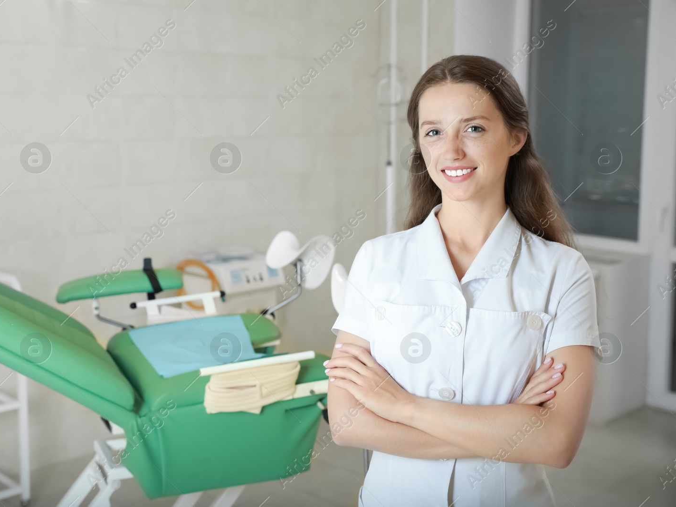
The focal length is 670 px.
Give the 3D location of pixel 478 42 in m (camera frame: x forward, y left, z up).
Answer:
(3.71, -0.77, 1.16)

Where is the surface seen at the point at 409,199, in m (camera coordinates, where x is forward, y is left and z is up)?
(1.62, -0.17, 0.13)

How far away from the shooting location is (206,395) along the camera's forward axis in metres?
1.94

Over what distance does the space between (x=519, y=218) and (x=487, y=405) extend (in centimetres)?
45

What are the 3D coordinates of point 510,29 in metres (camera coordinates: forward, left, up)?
(3.90, -0.99, 1.29)

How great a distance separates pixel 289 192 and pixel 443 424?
267cm

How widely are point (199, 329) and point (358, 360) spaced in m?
1.15

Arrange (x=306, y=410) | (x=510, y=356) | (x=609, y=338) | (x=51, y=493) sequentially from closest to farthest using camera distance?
(x=510, y=356)
(x=306, y=410)
(x=51, y=493)
(x=609, y=338)

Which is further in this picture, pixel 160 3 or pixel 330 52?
pixel 330 52

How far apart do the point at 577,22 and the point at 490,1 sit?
49 cm

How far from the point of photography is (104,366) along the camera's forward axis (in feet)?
5.95

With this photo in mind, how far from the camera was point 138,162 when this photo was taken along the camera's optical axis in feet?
10.4

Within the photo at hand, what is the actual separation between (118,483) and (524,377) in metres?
1.35

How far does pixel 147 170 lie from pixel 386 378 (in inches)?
87.2

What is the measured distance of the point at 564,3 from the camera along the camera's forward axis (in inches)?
150

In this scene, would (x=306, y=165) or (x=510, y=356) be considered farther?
(x=306, y=165)

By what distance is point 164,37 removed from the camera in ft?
10.5

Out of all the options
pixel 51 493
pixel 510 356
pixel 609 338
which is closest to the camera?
pixel 510 356

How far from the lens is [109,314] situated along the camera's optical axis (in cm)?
307

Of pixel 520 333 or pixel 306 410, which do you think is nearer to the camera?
pixel 520 333

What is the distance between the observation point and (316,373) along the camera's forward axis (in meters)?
2.15

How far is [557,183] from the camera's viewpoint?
154 inches

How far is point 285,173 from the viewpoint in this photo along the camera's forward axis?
378 centimetres
